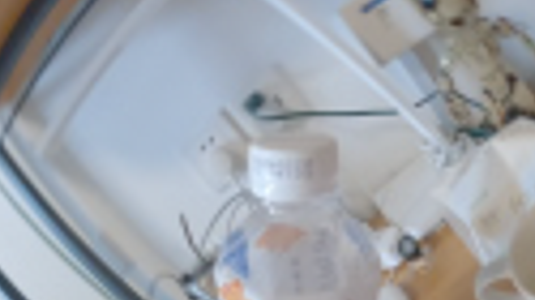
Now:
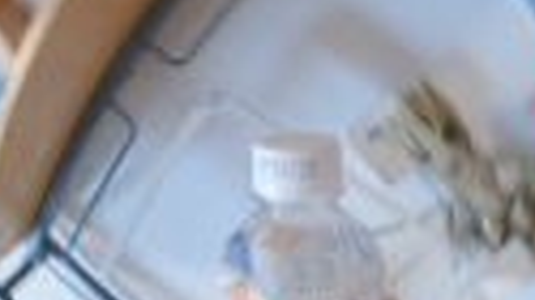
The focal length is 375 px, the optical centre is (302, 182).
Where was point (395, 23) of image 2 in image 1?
out of view
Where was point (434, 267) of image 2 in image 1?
[420, 168]
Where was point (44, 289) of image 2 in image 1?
out of view
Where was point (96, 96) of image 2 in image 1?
out of view
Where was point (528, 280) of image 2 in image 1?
out of view
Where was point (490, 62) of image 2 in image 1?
out of view
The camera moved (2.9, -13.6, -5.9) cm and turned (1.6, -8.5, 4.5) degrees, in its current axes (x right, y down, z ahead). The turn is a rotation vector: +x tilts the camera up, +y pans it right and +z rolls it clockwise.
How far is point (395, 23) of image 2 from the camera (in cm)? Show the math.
Same point in image 1: out of view, so can't triangulate
Estimated depth ~ 42.8 cm
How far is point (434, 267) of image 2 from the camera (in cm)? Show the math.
Same point in image 1: (420, 168)
Lens distortion: too large to triangulate
Estimated depth ~ 47.8 cm
